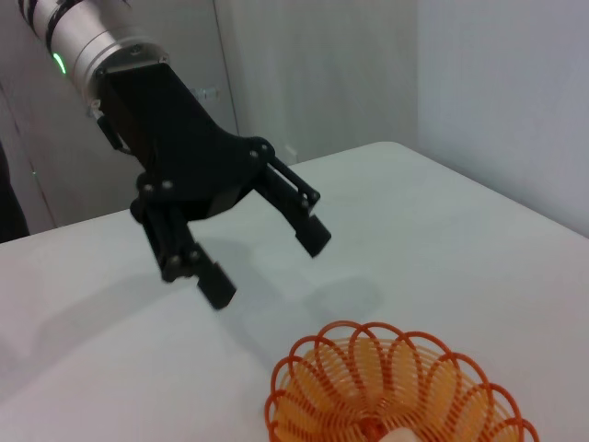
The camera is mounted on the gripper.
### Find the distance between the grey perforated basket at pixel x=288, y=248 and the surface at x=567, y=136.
no grey perforated basket visible

### The surface at x=63, y=162 vs the surface at x=554, y=103: is the first one nearer the camera? Write 1 for yes and 0 for no.
0

### what is distance of the surface at x=296, y=422 to the camera
around 33.9 cm

### What distance separates the basket at pixel x=368, y=369 from the camera?
around 37.3 cm

